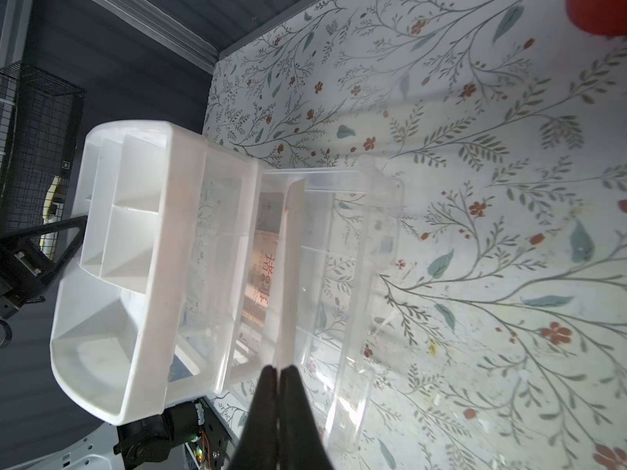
| Euclidean distance the drawer seen at 378,252 to the spot at pixel 539,167 | 15 cm. |
| depth order the drawer seen at 378,252 vs the spot at pixel 254,189 - farther | The drawer seen at 378,252. |
| camera-to-spot at pixel 539,167 distance | 24 cm. |
| the spot at pixel 95,388 z distance from camera | 21 cm. |
| depth of the spot at pixel 378,358 | 31 cm. |
| camera range to the spot at pixel 577,183 | 23 cm. |
| camera-to-spot at pixel 67,296 distance | 27 cm. |
| the spot at pixel 375,31 depth from viewpoint | 36 cm. |
